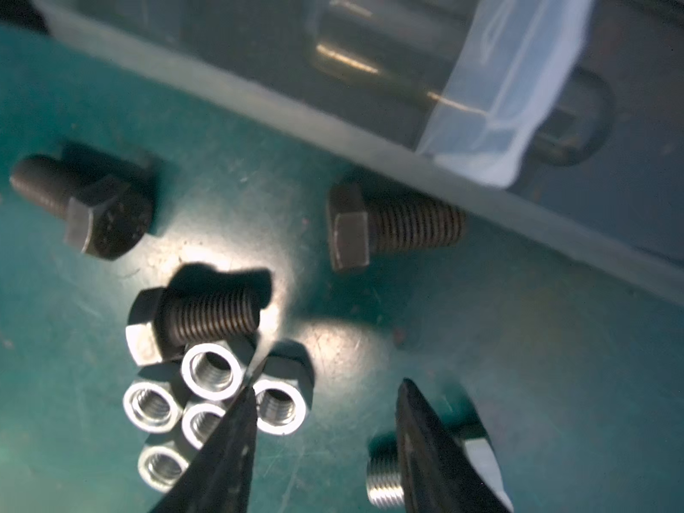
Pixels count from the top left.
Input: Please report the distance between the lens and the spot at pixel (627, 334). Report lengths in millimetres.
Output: 112 millimetres.
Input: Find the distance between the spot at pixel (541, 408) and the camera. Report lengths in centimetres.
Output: 11.9 centimetres.
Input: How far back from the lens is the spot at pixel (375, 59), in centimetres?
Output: 8.8 centimetres.
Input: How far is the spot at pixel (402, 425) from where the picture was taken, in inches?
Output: 3.8 inches.
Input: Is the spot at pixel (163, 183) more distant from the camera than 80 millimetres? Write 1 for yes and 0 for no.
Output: 1
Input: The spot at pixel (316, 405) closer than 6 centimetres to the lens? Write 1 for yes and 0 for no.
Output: 0
